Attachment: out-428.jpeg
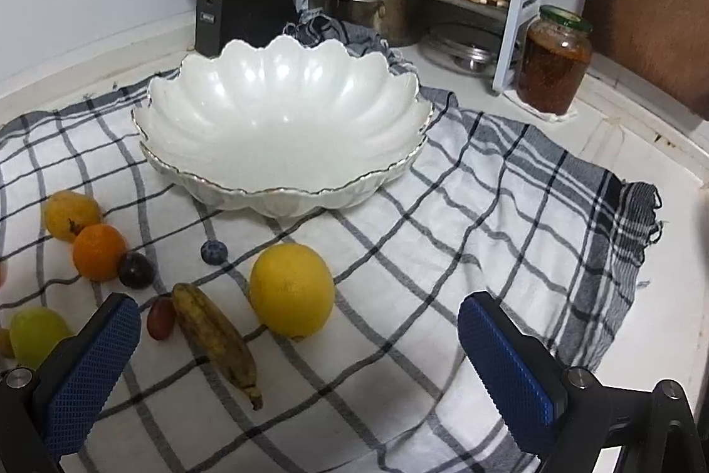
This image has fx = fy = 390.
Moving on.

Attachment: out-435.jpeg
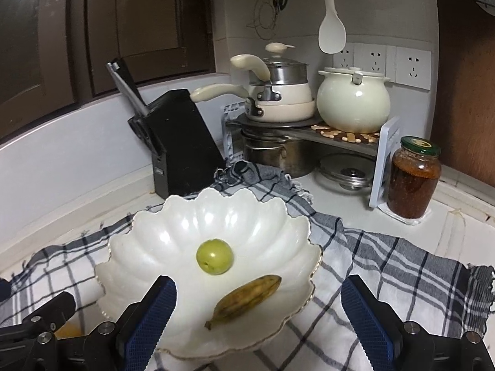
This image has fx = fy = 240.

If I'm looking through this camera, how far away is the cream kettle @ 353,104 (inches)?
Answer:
15.7
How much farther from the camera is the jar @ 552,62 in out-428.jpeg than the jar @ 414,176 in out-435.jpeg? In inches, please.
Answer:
2.3
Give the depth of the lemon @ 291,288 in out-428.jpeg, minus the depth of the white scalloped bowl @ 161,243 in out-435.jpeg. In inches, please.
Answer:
-5.3
